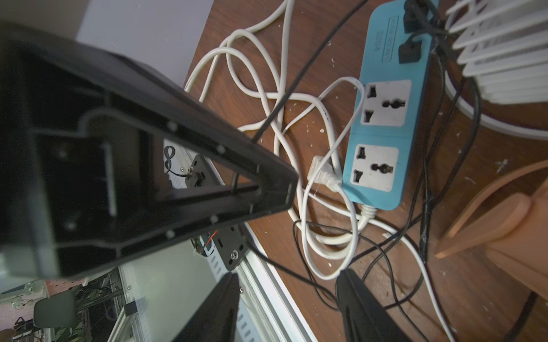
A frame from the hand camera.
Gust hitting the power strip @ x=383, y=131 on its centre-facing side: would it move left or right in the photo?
right
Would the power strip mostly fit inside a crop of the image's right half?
yes
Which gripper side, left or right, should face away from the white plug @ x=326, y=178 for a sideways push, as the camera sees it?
left
